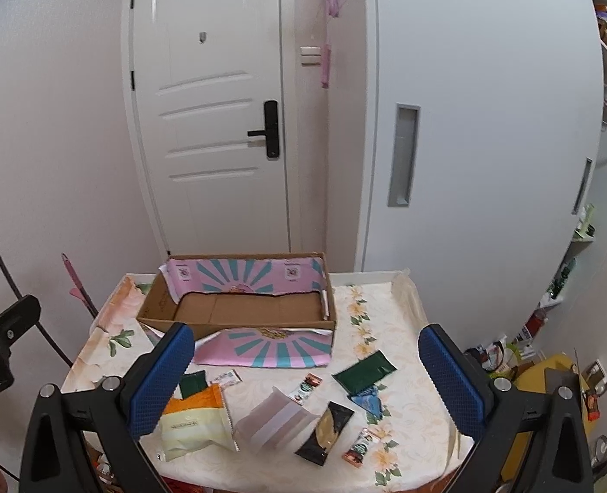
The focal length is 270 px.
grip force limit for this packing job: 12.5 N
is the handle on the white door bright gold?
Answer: no, the door handle is black.
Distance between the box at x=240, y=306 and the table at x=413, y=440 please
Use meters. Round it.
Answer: 0.39 m
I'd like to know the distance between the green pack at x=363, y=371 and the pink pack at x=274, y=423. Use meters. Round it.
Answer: 0.16 m
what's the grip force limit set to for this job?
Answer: 12.5 N
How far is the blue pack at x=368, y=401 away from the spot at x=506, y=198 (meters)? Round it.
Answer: 0.54 m
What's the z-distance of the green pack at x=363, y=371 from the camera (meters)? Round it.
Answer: 0.38 m
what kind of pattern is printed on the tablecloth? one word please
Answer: floral
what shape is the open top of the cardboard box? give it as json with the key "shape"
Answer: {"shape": "rectangle"}
